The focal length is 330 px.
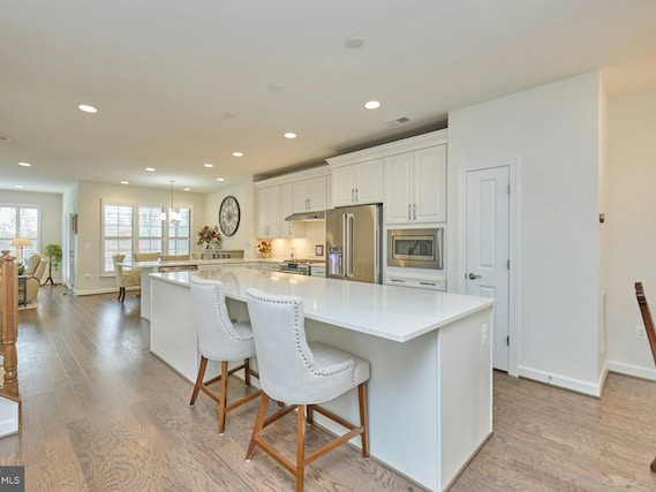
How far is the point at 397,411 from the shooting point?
179 cm

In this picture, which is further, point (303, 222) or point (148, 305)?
point (303, 222)

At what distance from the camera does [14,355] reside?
85.6 inches

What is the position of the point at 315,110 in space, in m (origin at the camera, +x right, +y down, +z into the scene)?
(-0.14, -1.41, 3.39)

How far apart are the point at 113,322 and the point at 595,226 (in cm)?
600

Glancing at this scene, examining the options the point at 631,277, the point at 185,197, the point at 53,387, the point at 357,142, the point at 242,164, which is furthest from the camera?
the point at 185,197

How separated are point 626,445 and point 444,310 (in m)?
1.52

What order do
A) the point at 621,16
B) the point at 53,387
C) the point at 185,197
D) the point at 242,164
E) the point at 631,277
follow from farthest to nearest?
the point at 185,197 → the point at 242,164 → the point at 631,277 → the point at 53,387 → the point at 621,16

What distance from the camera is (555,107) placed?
2.90 metres

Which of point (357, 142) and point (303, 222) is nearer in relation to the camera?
point (357, 142)

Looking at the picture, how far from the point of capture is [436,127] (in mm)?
3983

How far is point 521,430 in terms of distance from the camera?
2.22 m

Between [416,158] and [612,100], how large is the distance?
1.81 m

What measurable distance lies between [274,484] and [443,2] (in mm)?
2771

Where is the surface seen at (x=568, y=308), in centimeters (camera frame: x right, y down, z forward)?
(203, 53, 288)

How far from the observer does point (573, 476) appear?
5.90ft

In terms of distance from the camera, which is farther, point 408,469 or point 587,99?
point 587,99

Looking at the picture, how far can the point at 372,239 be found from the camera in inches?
166

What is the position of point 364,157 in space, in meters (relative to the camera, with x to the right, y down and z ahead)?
(0.48, -1.18, 4.38)

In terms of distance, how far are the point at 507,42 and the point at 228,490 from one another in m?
3.20

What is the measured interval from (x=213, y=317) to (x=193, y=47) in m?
1.85

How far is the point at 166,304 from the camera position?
324cm

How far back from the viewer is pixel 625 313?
3.19 metres
